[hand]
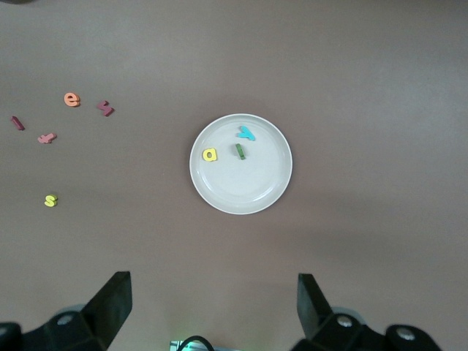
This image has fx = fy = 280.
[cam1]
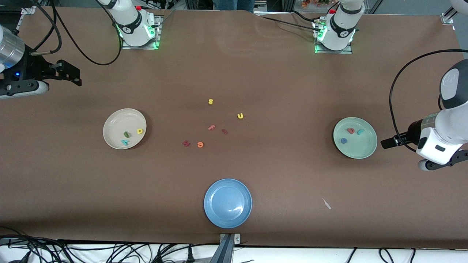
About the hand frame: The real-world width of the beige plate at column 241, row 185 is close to 19.9 cm.
